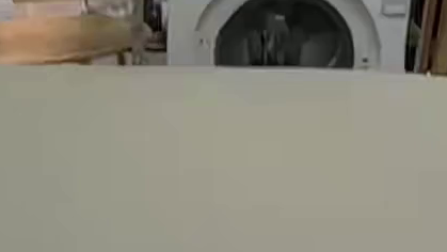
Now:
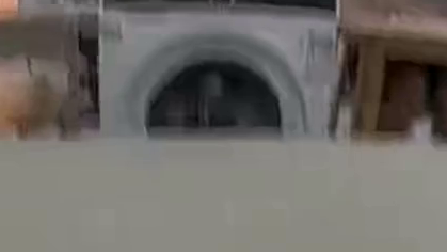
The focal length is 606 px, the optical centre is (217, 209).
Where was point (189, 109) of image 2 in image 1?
[253, 44]
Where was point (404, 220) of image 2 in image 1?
out of view
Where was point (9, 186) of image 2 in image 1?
[91, 115]
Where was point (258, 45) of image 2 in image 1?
out of view
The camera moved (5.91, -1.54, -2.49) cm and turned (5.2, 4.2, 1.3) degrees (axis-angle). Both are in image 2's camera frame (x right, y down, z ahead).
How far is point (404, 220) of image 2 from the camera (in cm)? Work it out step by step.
In image 1: out of view, so can't triangulate
Depth ≈ 71.0 cm
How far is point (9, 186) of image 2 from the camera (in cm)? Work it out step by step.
In image 1: (91, 115)
Lens distortion: too large to triangulate
Depth ≈ 77.3 cm
